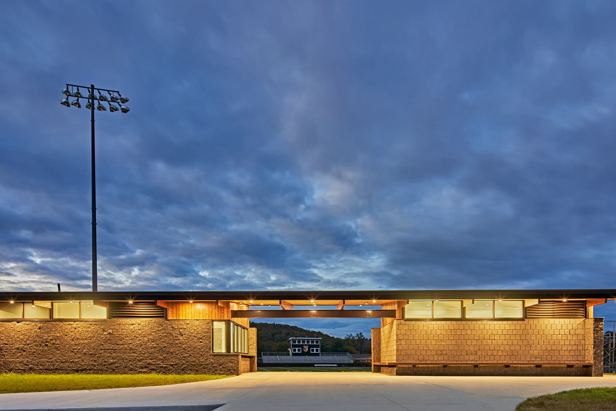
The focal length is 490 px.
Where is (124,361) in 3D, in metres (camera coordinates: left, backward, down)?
(8.04, -21.25, 6.81)

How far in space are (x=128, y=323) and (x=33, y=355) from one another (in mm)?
4315

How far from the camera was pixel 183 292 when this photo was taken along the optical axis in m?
20.6

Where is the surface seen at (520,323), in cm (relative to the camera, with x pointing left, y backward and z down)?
(-909, -2168, 507)

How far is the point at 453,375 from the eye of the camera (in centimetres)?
2130

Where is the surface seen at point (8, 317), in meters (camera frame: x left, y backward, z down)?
(13.29, -21.27, 4.95)

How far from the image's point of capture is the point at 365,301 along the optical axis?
22.7 meters

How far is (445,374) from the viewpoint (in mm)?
21358

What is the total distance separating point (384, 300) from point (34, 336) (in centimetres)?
1550

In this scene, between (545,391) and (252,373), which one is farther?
(252,373)

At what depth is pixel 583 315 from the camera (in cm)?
2175

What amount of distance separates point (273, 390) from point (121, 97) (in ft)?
77.0

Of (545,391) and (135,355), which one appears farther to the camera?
(135,355)

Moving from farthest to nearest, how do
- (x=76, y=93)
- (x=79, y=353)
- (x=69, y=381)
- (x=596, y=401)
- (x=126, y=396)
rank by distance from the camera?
(x=76, y=93), (x=79, y=353), (x=69, y=381), (x=126, y=396), (x=596, y=401)

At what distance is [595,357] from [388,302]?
876 centimetres

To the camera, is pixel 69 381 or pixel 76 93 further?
pixel 76 93

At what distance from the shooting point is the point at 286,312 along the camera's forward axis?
24.5m

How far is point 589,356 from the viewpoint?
21.3 m

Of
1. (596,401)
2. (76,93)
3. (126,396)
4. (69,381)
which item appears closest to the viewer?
(596,401)

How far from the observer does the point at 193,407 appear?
9836 mm

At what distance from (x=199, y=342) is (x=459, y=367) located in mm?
11194

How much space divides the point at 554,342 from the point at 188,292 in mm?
15617

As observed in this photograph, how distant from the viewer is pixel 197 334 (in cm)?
2148
